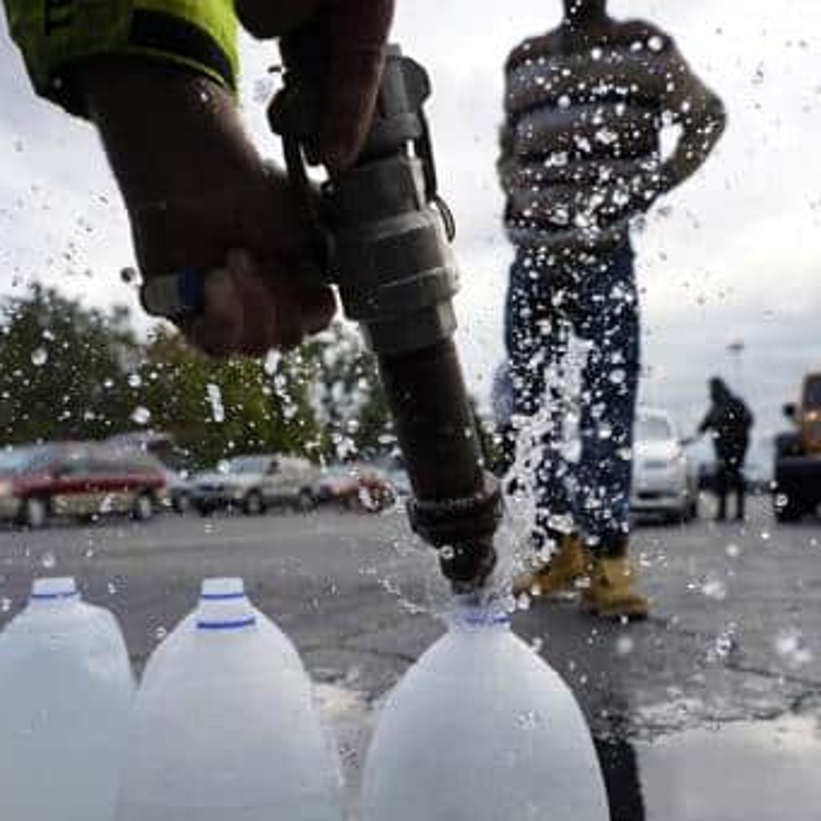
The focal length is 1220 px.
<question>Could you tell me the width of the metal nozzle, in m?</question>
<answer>0.071</answer>
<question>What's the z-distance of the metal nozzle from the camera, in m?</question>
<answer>0.741</answer>
